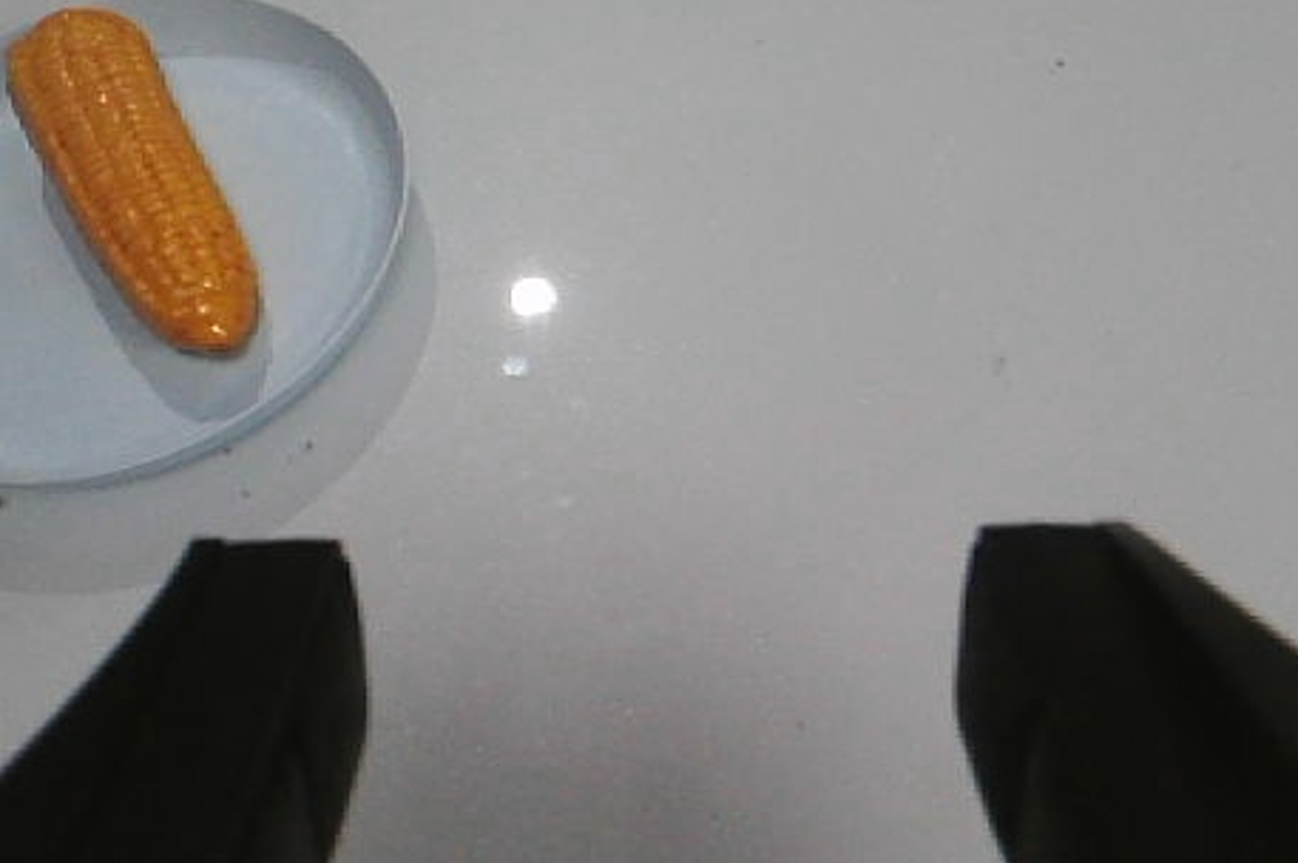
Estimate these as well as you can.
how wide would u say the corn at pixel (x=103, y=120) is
39 millimetres
